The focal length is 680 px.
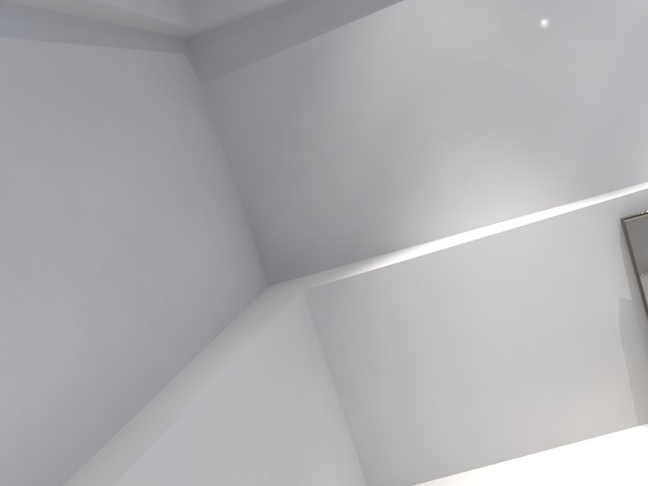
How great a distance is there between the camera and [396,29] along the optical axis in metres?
2.67

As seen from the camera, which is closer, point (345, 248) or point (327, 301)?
point (327, 301)

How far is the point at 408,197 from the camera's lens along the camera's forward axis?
280 cm

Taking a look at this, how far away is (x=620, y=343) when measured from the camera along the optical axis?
260 centimetres

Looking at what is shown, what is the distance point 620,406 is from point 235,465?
160cm

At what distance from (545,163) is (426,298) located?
27.9 inches

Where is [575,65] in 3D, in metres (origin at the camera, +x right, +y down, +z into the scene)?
(0.96, -0.68, 2.57)

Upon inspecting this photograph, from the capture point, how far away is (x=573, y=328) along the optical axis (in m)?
2.61

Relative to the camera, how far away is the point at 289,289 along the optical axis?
9.11 feet

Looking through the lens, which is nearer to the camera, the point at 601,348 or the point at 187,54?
the point at 601,348

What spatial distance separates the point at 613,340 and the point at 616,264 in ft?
0.98

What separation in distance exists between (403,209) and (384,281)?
1.15 ft

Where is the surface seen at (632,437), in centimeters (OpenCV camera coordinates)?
(118, 75, 259)

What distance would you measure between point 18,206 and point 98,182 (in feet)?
1.17

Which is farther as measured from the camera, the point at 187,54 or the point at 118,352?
the point at 187,54

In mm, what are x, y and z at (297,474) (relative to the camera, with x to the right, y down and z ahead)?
(-84, 741, 2208)

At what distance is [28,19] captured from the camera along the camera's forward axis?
182 centimetres

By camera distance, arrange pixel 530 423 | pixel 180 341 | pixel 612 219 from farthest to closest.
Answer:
pixel 530 423 → pixel 612 219 → pixel 180 341

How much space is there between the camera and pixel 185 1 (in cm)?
270

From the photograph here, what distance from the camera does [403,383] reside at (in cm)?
270

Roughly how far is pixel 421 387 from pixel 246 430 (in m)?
0.95

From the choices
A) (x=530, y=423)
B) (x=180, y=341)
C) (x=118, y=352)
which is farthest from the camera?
(x=530, y=423)

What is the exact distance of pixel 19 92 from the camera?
5.59 feet
